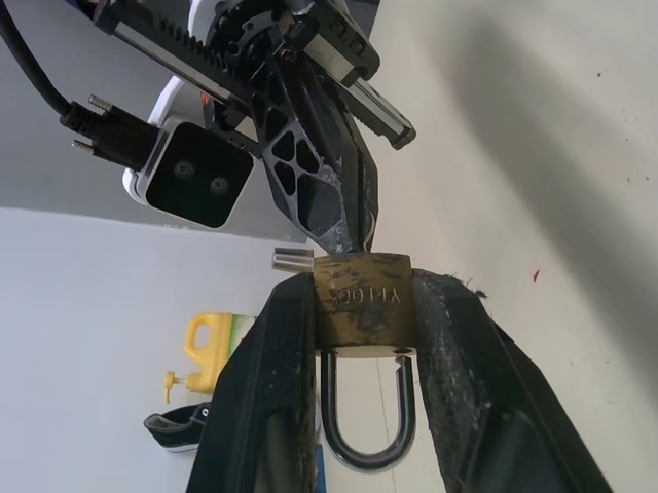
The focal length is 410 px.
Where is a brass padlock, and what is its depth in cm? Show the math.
Position in the image: (364, 290)
Edge pixels: (322, 306), (413, 303)
Size in the image = √((413 − 322)² + (306 − 303)²) = 91 px
Physical size ≈ 2.1 cm
Distance = focal length × physical size ÷ size in the image = 410 × 2.1 ÷ 91 = 9.5 cm
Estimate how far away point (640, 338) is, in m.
0.147
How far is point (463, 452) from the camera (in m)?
0.063
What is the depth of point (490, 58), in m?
0.264
